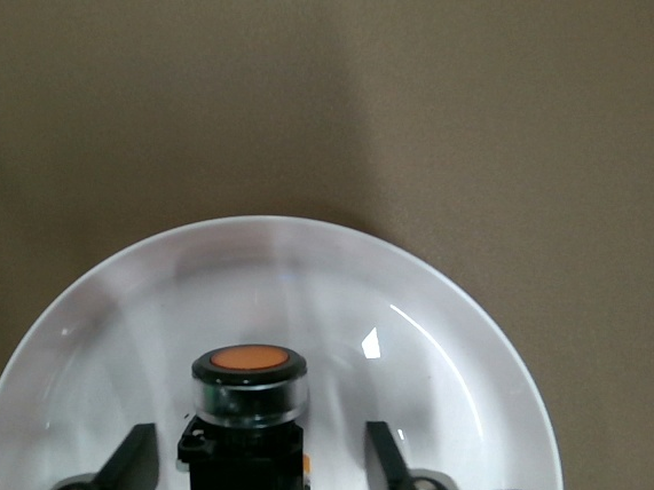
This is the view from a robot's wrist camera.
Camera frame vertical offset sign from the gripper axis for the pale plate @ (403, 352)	up
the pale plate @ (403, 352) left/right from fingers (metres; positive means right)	+0.049
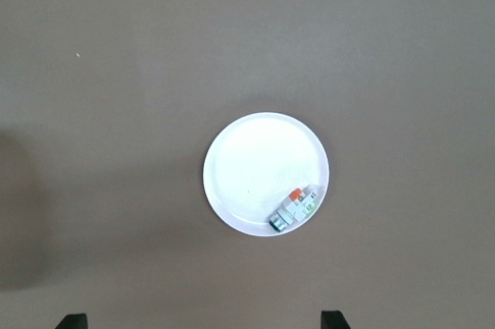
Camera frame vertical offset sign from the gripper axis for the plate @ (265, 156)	up
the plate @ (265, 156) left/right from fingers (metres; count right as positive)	+0.067
